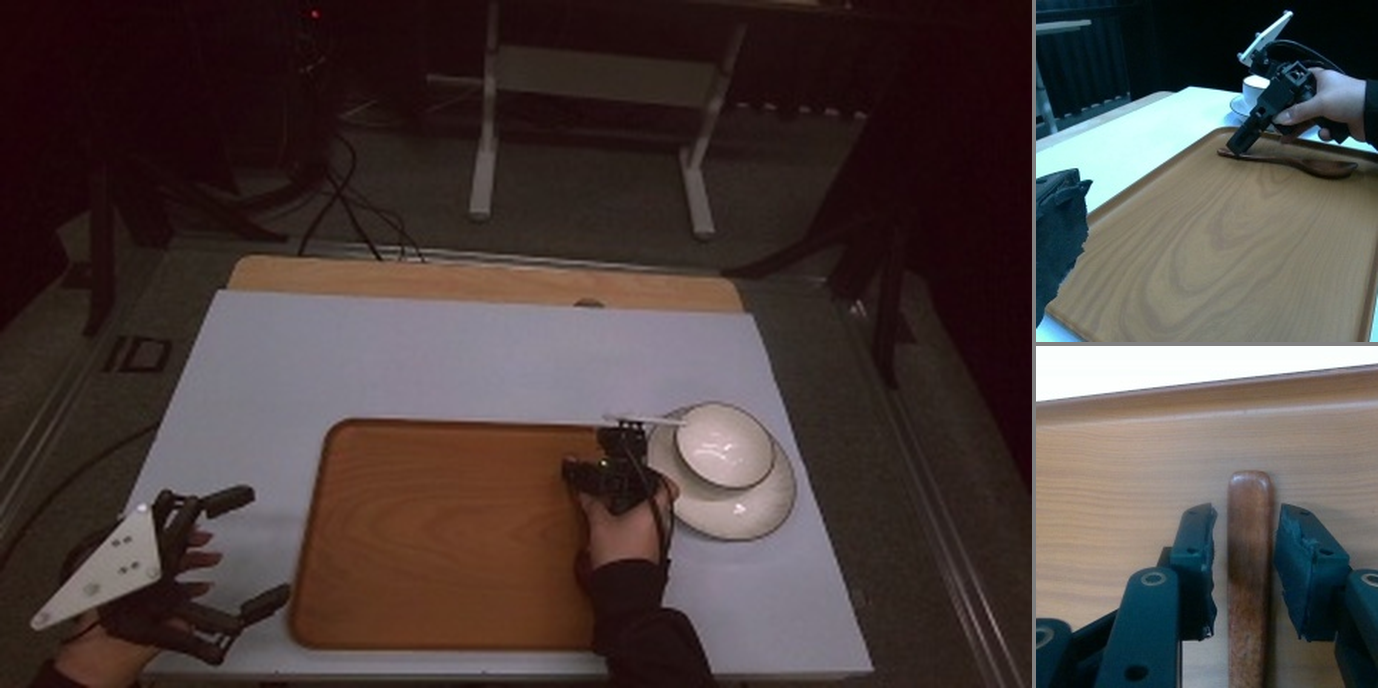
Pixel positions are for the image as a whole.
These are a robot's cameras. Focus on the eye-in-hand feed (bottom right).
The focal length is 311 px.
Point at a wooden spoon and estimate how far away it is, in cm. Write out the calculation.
Location: (1252, 560)
Edge pixels: (1227, 578), (1268, 578)
Size in pixels = 1268 − 1227 = 41 px
Real size ≈ 1.5 cm
Distance from the camera = focal length × real size ÷ size in pixels = 311 × 1.5 ÷ 41 = 11.4 cm
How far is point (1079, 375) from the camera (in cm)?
17.9
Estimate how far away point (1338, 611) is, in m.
0.074
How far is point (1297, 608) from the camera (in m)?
0.080
